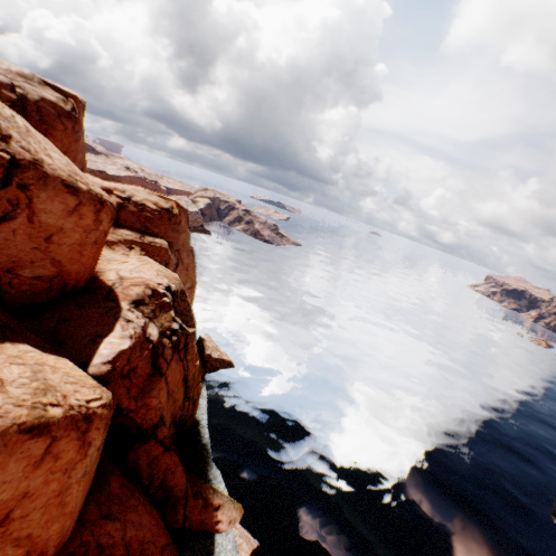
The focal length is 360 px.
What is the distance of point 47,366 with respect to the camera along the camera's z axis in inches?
739

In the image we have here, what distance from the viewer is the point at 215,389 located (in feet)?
149

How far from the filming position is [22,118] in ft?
88.7

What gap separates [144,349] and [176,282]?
8.53m

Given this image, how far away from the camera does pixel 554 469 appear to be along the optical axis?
51044 millimetres

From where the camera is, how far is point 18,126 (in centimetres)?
2418

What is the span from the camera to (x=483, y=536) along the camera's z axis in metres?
35.3

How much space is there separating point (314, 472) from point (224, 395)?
1441cm

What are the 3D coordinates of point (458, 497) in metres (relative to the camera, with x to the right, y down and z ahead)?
(20.85, 25.37, 39.65)

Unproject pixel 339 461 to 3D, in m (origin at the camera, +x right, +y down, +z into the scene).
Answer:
(7.07, 20.85, 39.68)

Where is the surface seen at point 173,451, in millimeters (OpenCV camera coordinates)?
(-7963, 13509, 27861)

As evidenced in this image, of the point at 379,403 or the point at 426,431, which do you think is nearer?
the point at 426,431

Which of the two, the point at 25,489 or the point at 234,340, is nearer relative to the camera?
the point at 25,489

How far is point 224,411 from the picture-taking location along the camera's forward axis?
42207 mm

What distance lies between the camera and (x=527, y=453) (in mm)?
52917

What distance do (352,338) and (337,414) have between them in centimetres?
2990

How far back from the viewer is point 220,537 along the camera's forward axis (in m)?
27.4

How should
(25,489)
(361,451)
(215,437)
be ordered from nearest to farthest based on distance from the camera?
1. (25,489)
2. (215,437)
3. (361,451)

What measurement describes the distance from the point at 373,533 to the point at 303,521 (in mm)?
6784

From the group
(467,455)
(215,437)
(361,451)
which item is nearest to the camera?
(215,437)

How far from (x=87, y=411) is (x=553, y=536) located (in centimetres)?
5033

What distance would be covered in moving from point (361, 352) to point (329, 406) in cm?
2339

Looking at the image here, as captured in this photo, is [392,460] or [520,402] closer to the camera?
[392,460]
